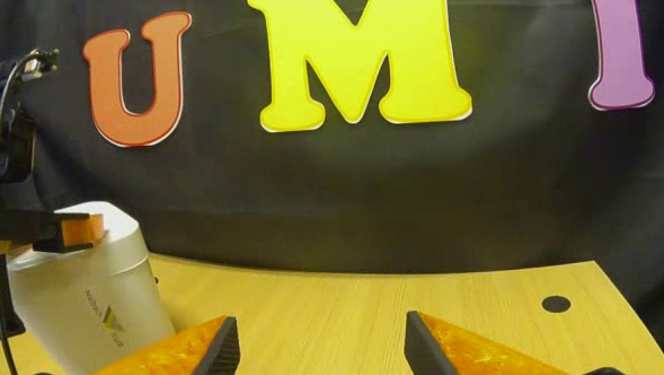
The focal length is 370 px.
**What depth does the camera see point 460,205 at? In millimetres, please.**
roughly 670 mm

**Give the 3D distance separating point 460,205 and point 425,205. In millimetres, please.**
roughly 69 mm

**At what distance from the camera does point 564,177 appear? In millimetres, please.**
roughly 608 mm

**What's the distance from my viewpoint to point 126,250? In millimetres, please.**
roughly 384 mm

**What distance is point 423,75 from the camera at? In millimetres, please.**
roughly 585 mm

**What's the camera's distance to point 86,250? In millimetres, please.**
roughly 339 mm

**Could you tell me how far apart point 86,250 and point 126,250 really are? In millimetres, please.**
roughly 55 mm

